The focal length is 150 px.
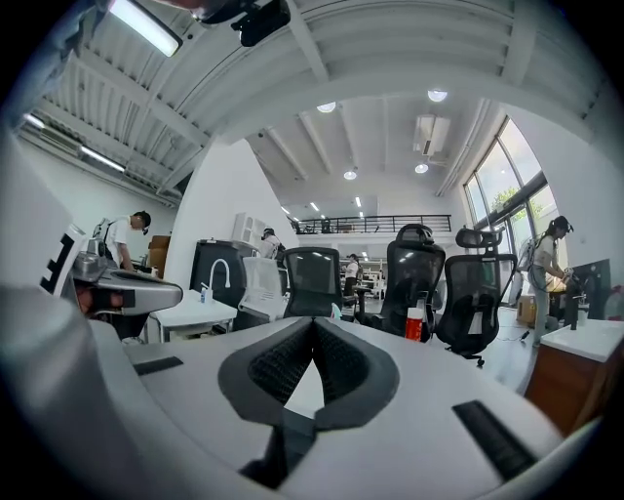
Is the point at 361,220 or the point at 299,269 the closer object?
the point at 299,269

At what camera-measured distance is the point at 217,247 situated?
4.485ft

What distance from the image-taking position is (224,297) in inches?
50.51

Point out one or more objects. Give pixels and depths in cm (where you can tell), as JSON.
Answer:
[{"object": "spray bottle", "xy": [333, 312]}, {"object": "red bottle", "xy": [415, 325], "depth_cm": 44.0}]

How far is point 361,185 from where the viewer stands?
19.253ft

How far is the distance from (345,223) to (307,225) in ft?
6.195

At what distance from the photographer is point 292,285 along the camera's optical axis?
1.220 m

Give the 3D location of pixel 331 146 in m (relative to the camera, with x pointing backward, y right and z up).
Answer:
(-5.170, 0.722, 3.951)

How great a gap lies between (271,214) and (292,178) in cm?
408.3

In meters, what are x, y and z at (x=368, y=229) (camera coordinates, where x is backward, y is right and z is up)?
(-5.676, 2.213, 0.678)

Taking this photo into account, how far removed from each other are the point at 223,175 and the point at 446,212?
678.5cm

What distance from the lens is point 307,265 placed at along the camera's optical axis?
107.5 cm

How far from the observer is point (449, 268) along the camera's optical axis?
0.703 m

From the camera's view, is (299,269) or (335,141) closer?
(299,269)

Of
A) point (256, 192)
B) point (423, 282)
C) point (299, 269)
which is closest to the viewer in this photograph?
point (423, 282)

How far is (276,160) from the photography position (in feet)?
19.346

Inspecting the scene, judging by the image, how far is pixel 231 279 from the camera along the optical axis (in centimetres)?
134.3

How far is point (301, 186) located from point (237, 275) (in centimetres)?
654.0
